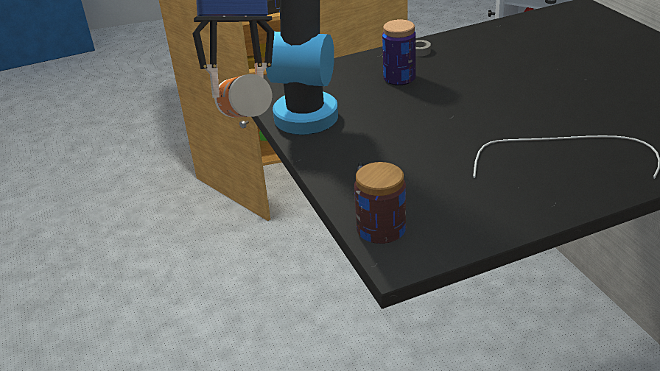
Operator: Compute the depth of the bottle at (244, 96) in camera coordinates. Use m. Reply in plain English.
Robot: Roughly 1.05 metres from the viewpoint.
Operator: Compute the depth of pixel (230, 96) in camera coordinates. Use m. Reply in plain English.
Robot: Roughly 1.05 metres from the viewpoint.
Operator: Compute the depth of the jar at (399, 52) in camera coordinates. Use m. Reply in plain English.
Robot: Roughly 1.53 metres from the viewpoint.
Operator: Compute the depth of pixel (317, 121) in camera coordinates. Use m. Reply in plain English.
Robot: Roughly 1.42 metres from the viewpoint.
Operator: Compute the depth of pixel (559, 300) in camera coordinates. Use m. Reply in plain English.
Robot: Roughly 2.21 metres from the viewpoint.
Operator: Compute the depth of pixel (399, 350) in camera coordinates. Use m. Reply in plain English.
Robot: Roughly 2.09 metres from the viewpoint.
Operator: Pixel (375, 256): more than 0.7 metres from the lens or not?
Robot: yes
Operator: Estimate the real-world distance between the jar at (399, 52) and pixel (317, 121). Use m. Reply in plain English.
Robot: Roughly 0.26 metres.
